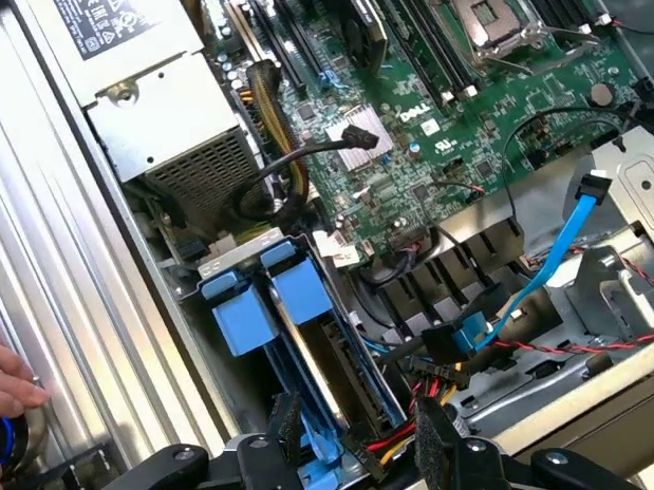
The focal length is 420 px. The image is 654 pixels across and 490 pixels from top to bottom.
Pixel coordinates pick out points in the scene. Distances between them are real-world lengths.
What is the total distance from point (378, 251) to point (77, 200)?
271mm

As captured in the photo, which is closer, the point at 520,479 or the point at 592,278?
the point at 520,479

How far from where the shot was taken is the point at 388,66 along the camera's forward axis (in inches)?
13.66

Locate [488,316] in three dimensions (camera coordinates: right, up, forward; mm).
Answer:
(67, -30, 172)

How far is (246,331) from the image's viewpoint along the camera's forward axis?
0.198 metres

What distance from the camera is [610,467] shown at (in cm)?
17.9

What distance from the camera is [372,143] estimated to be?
295 millimetres

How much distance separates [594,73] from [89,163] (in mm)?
407

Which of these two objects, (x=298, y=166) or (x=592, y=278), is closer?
(x=592, y=278)

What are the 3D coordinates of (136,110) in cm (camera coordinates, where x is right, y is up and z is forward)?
(-9.3, 6.6, 20.2)

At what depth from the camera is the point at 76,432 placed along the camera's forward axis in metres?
0.341

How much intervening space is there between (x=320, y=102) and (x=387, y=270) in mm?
155

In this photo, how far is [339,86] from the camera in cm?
34.4

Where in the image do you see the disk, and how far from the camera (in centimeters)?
(340, 356), 20.2 centimeters

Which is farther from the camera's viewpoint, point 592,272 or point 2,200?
point 2,200

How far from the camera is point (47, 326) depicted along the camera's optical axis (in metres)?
0.353

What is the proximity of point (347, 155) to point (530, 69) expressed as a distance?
18.7 cm

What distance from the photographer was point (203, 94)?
0.203 m
